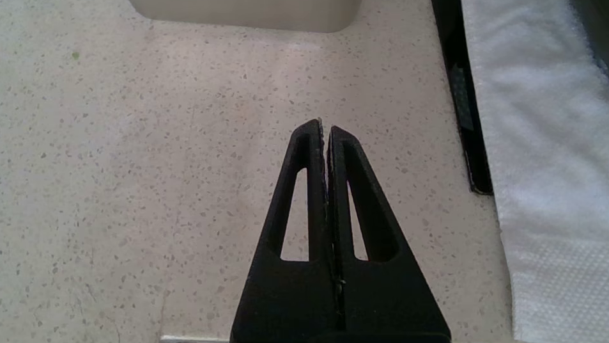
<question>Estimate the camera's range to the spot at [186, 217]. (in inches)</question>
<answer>11.1 in</answer>
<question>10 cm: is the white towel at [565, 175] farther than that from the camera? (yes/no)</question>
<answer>Yes</answer>
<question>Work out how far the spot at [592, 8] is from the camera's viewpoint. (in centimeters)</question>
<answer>28.8 cm</answer>
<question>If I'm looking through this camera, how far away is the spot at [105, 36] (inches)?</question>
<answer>13.8 in</answer>
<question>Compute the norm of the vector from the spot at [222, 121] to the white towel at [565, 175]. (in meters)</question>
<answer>0.248 m</answer>
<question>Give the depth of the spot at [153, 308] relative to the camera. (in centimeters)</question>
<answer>25.5 cm</answer>
